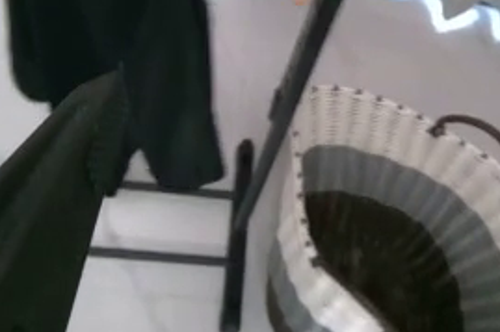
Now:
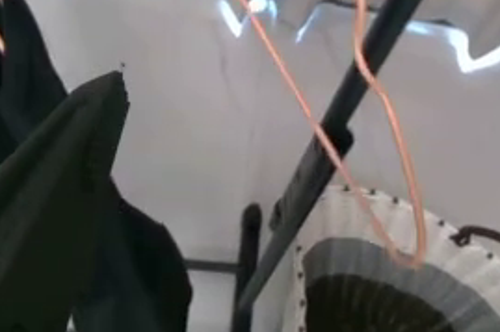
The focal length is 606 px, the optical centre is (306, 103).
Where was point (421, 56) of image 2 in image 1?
[399, 19]
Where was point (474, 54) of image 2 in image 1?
[447, 16]
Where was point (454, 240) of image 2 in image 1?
[431, 132]
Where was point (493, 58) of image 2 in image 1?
[464, 20]
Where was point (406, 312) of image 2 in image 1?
[388, 227]
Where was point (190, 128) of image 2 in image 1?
hidden
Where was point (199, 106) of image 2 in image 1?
hidden
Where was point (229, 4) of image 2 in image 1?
out of view
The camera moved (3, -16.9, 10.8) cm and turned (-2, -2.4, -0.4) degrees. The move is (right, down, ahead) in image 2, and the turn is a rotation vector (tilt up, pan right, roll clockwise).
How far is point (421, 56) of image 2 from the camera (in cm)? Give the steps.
Match in image 1: (399, 19)
Lens distortion: small
Without the rotation = (399, 19) rotated by (2, 2.4, 0.4) degrees = (426, -3)
Shift in y = -3 - 56 = -59 px
Pixels from centre = -3 - 103 = -106 px
Depth = (focal length * move down - pixels from centre * move ahead) / shift = (606 * (-16.9) - (-106) * 10.8) / (-59) = (-10241.4 - (-1144.8)) / (-59) = -9096.6 / (-59) = 154.2 cm
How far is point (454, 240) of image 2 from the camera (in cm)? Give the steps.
Match in image 1: (431, 132)
Lens distortion: small
Without the rotation = (431, 132) rotated by (2, 2.4, 0.4) degrees = (457, 112)
Shift in y = 112 - 240 = -128 px
Pixels from centre = 112 - 103 = 9 px
Depth = (focal length * move down - pixels from centre * move ahead) / shift = (606 * (-16.9) - 9 * 10.8) / (-128) = (-10241.4 - 97.2) / (-128) = -10338.6 / (-128) = 80.8 cm
